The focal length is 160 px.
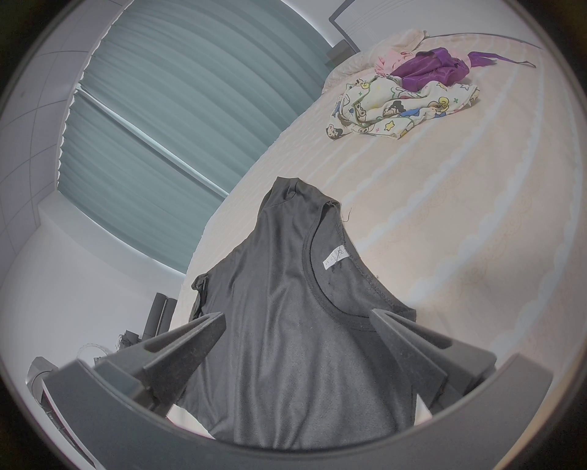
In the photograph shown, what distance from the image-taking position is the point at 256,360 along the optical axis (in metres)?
0.177

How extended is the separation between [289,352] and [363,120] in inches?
16.06

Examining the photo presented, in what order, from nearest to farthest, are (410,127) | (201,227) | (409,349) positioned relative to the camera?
(409,349), (410,127), (201,227)

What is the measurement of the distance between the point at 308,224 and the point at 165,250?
2.454 metres

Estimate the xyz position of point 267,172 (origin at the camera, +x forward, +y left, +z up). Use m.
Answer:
(0.659, 0.111, 0.274)

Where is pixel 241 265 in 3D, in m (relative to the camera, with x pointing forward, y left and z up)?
(0.345, 0.116, -0.069)

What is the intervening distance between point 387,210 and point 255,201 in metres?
0.466

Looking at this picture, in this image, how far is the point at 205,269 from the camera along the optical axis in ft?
1.991

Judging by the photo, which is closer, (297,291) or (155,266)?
(297,291)

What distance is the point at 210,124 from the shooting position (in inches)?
45.07

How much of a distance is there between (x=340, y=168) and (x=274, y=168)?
0.410m

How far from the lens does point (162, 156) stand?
1.187 metres

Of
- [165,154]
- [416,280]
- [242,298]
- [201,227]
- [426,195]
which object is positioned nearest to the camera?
[416,280]

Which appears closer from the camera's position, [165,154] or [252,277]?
[252,277]

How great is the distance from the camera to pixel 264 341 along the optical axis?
0.616ft

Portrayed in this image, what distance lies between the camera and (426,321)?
0.294 feet

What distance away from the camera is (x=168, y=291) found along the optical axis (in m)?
1.839

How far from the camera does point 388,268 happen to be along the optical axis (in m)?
0.136

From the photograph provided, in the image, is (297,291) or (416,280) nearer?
(416,280)

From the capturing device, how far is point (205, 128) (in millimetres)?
1158

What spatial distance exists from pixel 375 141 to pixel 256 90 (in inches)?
56.20

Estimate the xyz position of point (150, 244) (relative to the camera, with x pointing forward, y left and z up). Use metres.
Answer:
(1.743, 1.998, -0.131)

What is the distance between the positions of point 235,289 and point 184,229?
190.6cm
